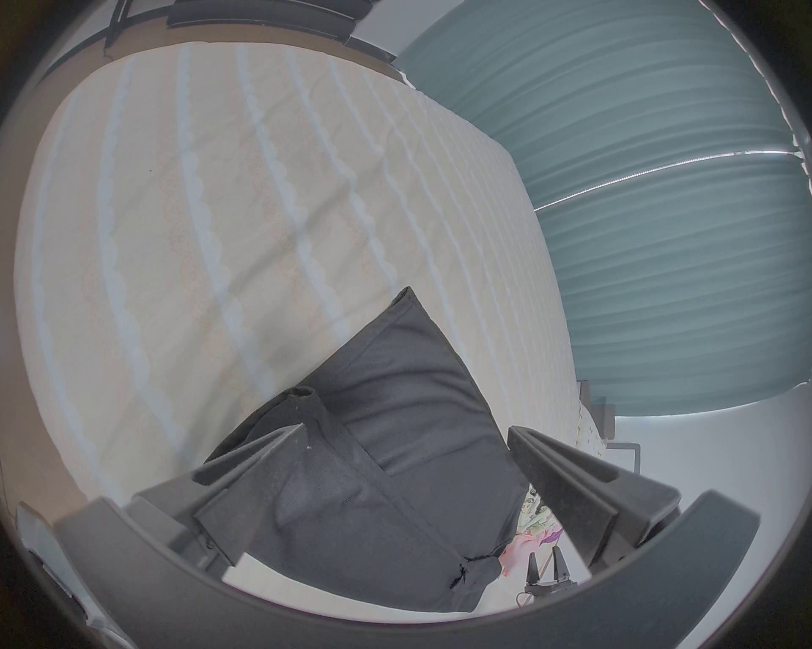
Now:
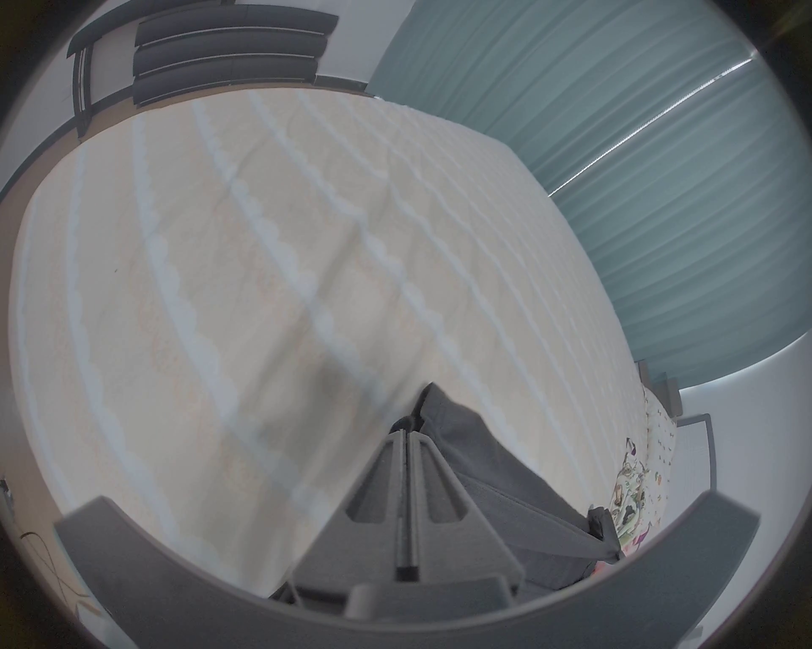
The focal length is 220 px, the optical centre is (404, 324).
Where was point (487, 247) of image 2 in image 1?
[452, 231]
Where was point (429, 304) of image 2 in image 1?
[388, 258]
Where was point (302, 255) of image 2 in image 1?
[299, 195]
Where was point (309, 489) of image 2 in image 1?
[263, 365]
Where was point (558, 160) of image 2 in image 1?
[554, 181]
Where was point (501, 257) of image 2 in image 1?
[463, 243]
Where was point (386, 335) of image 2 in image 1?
[349, 269]
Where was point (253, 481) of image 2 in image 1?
[222, 347]
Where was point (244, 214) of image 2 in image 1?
[262, 153]
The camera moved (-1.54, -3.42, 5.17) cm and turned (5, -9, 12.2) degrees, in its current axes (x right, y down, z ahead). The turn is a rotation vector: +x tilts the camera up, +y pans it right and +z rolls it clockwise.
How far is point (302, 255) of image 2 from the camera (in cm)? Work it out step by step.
In image 1: (299, 195)
Lens distortion: too large to triangulate
Depth ≈ 14.9 cm
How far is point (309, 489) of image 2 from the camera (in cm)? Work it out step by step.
In image 1: (263, 365)
Lens distortion: too large to triangulate
Depth ≈ 10.4 cm
